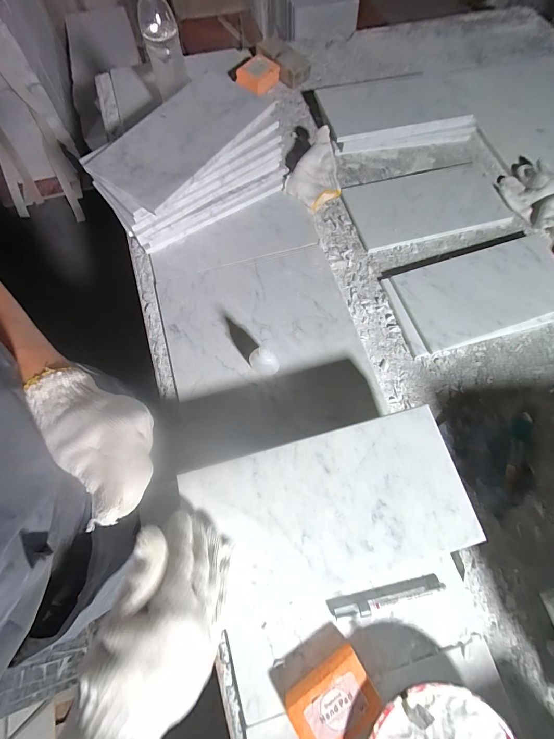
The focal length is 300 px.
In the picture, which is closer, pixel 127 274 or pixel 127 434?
pixel 127 434

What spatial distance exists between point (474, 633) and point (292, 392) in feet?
1.26

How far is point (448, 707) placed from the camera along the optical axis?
0.32m

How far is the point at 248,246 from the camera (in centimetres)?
56.3

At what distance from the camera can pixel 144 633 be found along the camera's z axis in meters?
0.21

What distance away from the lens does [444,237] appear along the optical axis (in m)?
0.58

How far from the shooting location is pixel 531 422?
47.9cm

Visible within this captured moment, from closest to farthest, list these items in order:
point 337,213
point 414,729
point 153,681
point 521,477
point 153,681
point 414,729
point 521,477
point 337,213

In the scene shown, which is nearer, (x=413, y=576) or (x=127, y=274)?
(x=413, y=576)

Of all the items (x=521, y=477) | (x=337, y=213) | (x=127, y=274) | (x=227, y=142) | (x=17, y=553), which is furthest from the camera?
(x=127, y=274)

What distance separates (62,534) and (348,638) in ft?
1.14

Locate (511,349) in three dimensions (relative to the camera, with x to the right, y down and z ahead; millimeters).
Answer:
(401, -33, 520)

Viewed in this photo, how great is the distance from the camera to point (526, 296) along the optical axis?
526 millimetres

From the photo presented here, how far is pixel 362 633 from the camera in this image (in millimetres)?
376

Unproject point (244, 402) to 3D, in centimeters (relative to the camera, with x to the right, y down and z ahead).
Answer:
(-4.9, 5.1, 46.9)

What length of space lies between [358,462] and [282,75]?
0.88 metres

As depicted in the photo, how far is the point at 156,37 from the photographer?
0.54 metres

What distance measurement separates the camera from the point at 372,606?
0.38 metres

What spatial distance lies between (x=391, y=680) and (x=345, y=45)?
128.0 cm

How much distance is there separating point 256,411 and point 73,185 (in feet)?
5.15

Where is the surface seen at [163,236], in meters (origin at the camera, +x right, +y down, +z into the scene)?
(-0.200, -0.235, 0.538)

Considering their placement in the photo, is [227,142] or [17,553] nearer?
[17,553]

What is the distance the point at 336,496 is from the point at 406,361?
0.896 ft
